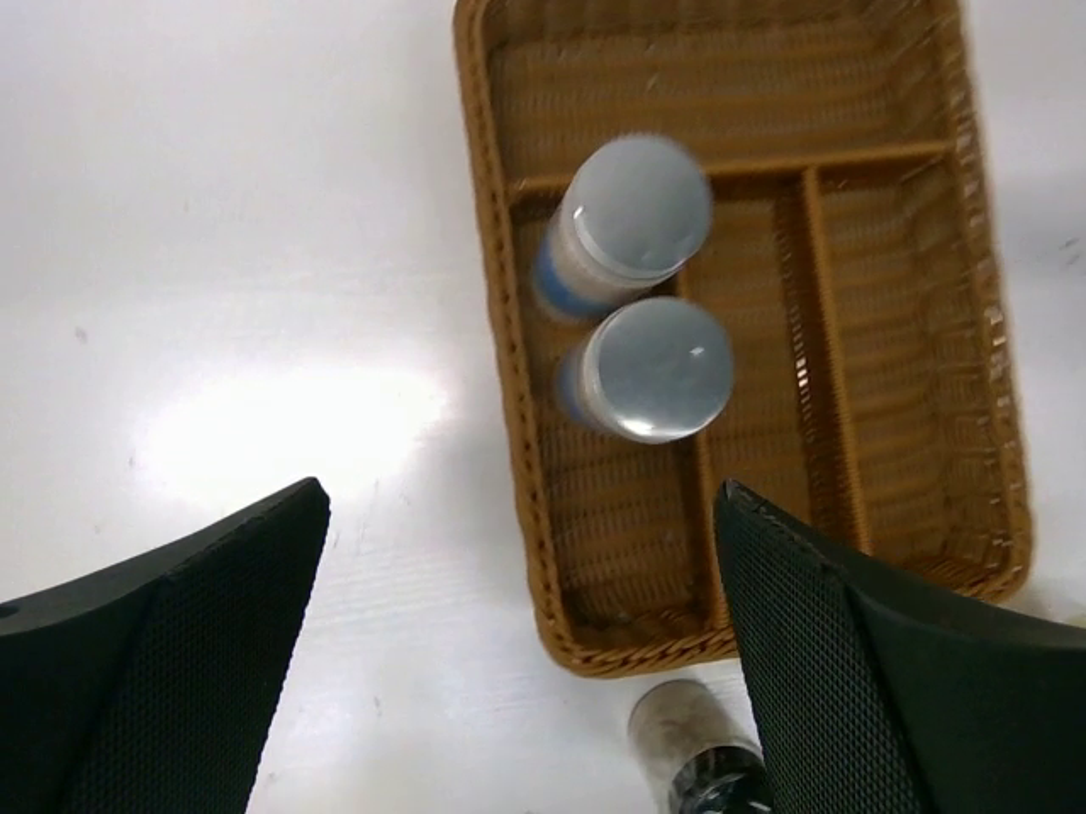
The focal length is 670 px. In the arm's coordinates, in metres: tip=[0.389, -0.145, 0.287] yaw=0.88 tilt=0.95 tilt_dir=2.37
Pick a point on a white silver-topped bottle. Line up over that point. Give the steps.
White silver-topped bottle: at (632, 219)
Where the gripper would land: (484, 466)
Error right in the image ≈ 0.052 m
Error up in the image ≈ 0.102 m
Image right, in the arm's axes = (cos(yaw), sin(yaw)) = (cos(0.88), sin(0.88)) = (0.637, 0.771)
Image up, in the arm's axes = (-sin(yaw), cos(yaw)) = (-0.771, 0.637)
Move = error right * image right + error up * image up = 0.052 * (0.637, 0.771) + 0.102 * (-0.771, 0.637) = (-0.046, 0.105) m
Goal = tip + move = (0.389, -0.145) + (-0.046, 0.105) = (0.343, -0.040) m
Length of the move = sqrt((-0.046)^2 + 0.105^2) = 0.115 m
Lined up before the move (within 0.02 m)? 0.115 >= 0.02, so no
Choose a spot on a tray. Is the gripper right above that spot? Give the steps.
Tray: at (845, 270)
Where the gripper would land: (484, 466)
Error right in the image ≈ 0.232 m
Error up in the image ≈ 0.129 m
Image right, in the arm's axes = (cos(yaw), sin(yaw)) = (cos(0.88), sin(0.88)) = (0.637, 0.771)
Image up, in the arm's axes = (-sin(yaw), cos(yaw)) = (-0.771, 0.637)
Move = error right * image right + error up * image up = 0.232 * (0.637, 0.771) + 0.129 * (-0.771, 0.637) = (0.048, 0.261) m
Goal = tip + move = (0.389, -0.145) + (0.048, 0.261) = (0.437, 0.116) m
Length of the move = sqrt(0.048^2 + 0.261^2) = 0.265 m
Lined up (within 0.02 m)? 0.265 >= 0.02, so no
